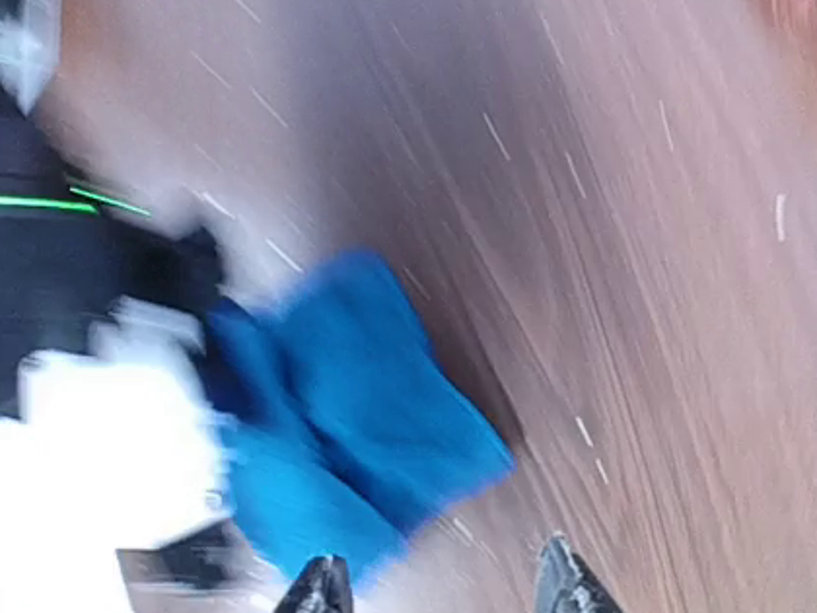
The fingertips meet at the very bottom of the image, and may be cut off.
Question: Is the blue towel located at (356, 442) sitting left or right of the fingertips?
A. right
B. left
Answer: B

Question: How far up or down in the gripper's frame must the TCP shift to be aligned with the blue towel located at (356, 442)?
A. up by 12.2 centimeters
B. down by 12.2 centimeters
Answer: B

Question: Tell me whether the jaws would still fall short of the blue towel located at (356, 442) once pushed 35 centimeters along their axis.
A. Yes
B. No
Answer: B

